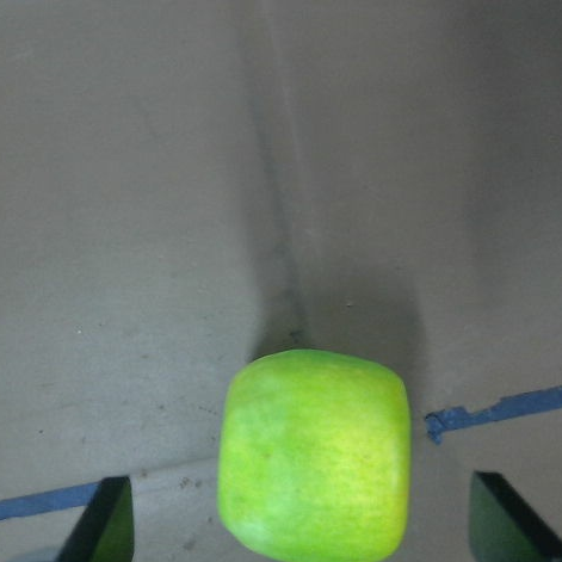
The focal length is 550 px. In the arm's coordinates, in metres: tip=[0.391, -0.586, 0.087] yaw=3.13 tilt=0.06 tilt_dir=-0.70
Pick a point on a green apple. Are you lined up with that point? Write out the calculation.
Green apple: at (314, 477)
Where the gripper would land: (297, 464)
Error right in the image ≈ 0.006 m
Error up in the image ≈ -0.004 m
Image right, in the arm's axes = (cos(yaw), sin(yaw)) = (cos(3.13), sin(3.13)) = (-1.000, 0.012)
Image up, in the arm's axes = (-sin(yaw), cos(yaw)) = (-0.012, -1.000)
Move = error right * image right + error up * image up = 0.006 * (-1.000, 0.012) + (-0.004) * (-0.012, -1.000) = (-0.006, 0.004) m
Goal = tip + move = (0.391, -0.586) + (-0.006, 0.004) = (0.385, -0.582) m
Length of the move = sqrt((-0.006)^2 + 0.004^2) = 0.007 m
Lined up (within 0.02 m)? 0.007 < 0.02, so yes
